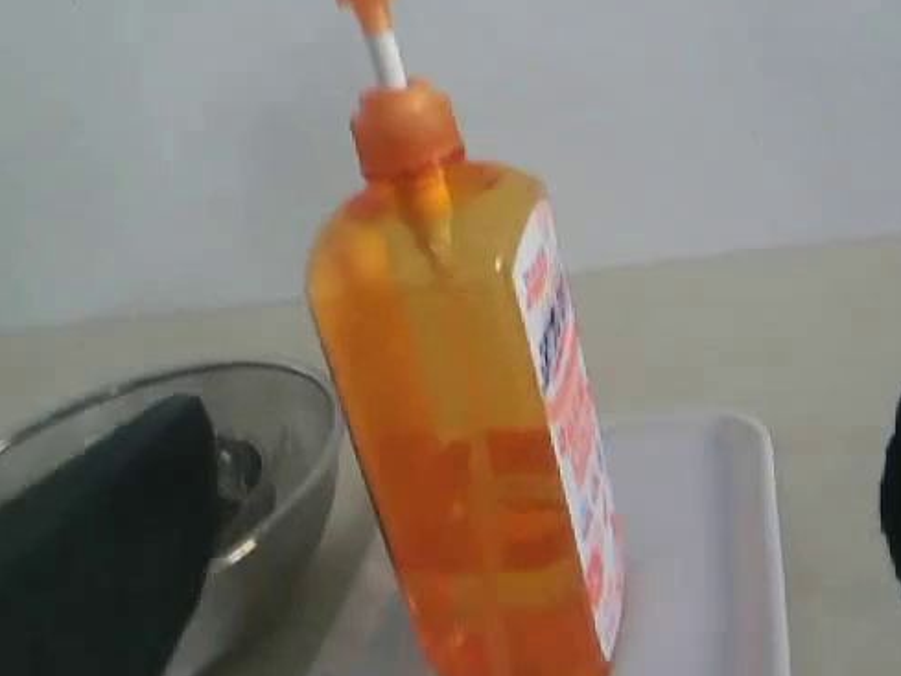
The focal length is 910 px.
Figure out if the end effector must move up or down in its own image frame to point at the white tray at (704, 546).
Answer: Down.
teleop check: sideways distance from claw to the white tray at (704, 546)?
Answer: Right: 74 millimeters.
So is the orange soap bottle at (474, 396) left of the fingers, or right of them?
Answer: Left.
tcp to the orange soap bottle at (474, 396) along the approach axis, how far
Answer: 169 millimeters.
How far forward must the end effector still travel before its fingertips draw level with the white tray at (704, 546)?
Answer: 241 millimeters.
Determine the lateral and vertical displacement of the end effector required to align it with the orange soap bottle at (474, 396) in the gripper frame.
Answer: Left: 25 millimeters, down: 98 millimeters.
